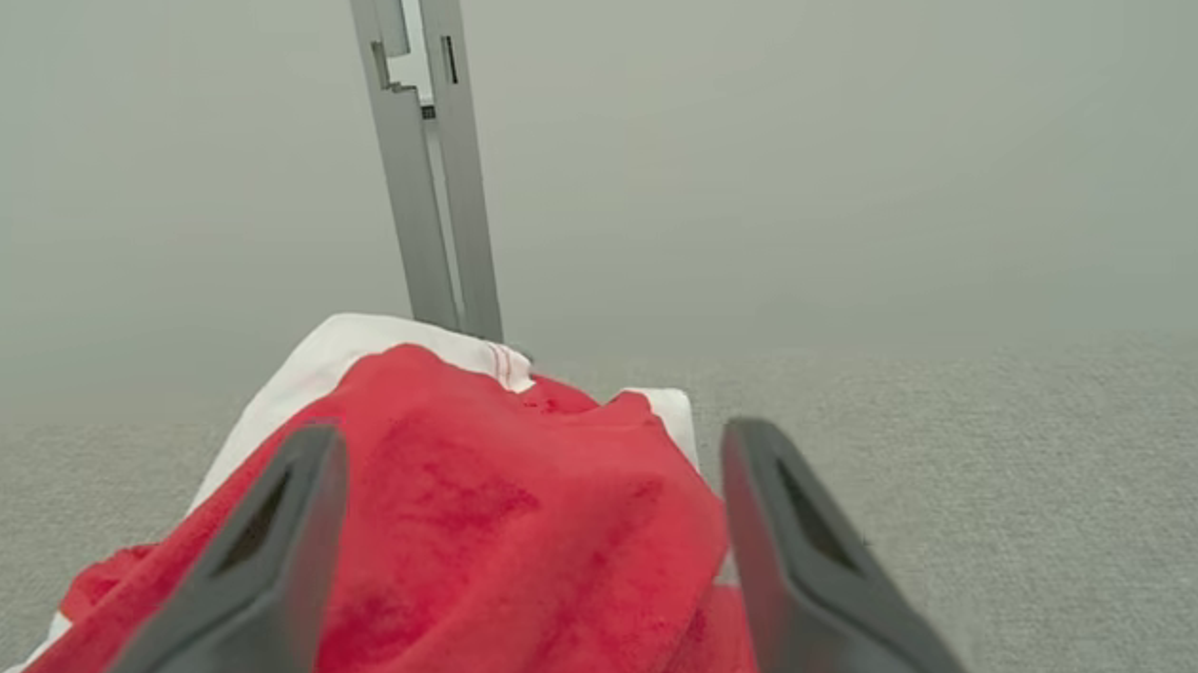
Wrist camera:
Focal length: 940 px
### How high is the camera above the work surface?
Roughly 0.218 m.

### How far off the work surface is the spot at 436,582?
Roughly 0.074 m.

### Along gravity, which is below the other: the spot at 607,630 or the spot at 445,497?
The spot at 607,630.

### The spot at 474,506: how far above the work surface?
Roughly 0.085 m.

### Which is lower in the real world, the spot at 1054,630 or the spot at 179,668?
The spot at 1054,630.

